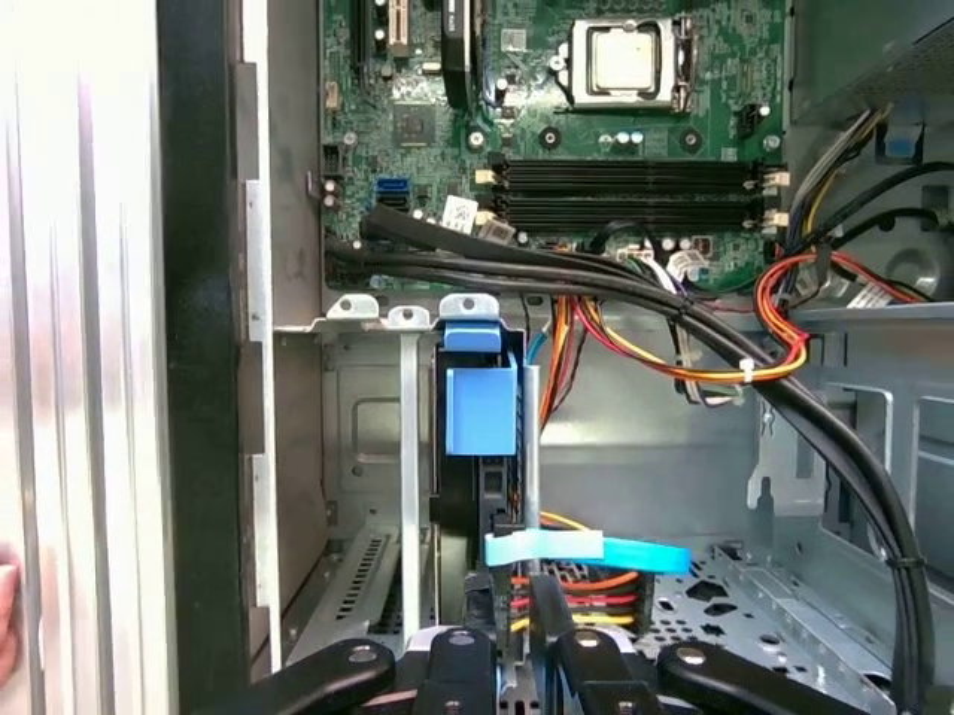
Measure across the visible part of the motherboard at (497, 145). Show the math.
Actual span ≈ 24.4 cm
Opposite edges: (322, 145), (781, 145)
Span in pixels = 781 − 322 = 459 px
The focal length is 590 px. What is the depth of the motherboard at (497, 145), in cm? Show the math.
Distance = focal length × actual span ÷ span in pixels = 590 × 24.4 ÷ 459 = 31.4 cm
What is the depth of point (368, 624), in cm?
22.2
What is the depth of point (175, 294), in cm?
15.7
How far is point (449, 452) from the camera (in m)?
0.178
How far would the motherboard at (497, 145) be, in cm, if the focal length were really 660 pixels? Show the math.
Distance = focal length × actual span ÷ span in pixels = 660 × 24.4 ÷ 459 = 35.1 cm
